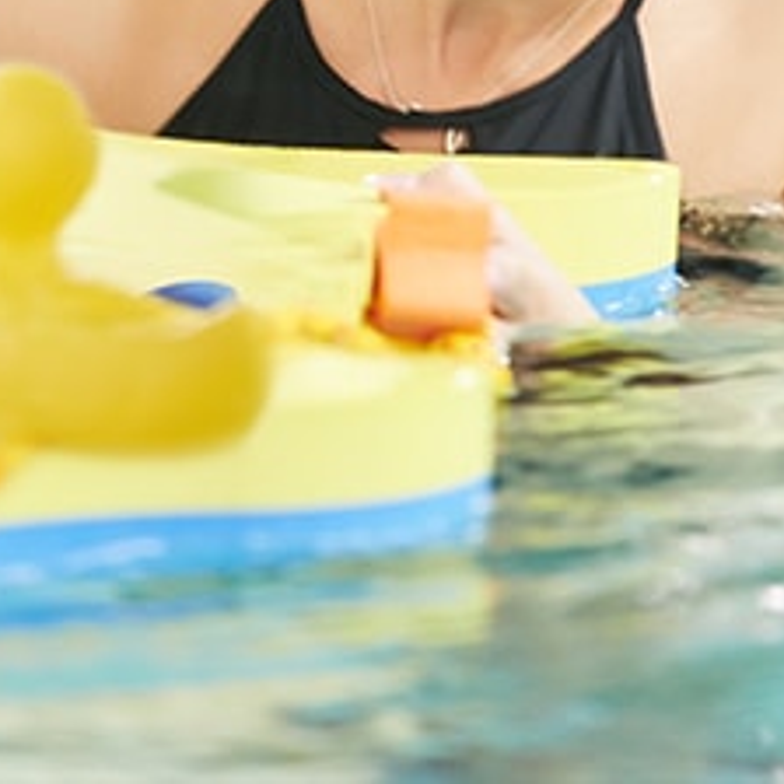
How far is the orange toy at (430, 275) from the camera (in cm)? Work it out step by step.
Endpoints: (423, 189), (424, 343)
True size ≈ 9.0 cm
Size in the image = sqrt((424 - 423)^2 + (343 - 189)^2) = 154 px
Focal length ≈ 8050 px
Distance = focal length * true size / size in the image = 8050 * 9.0 / 154 = 470.5 cm
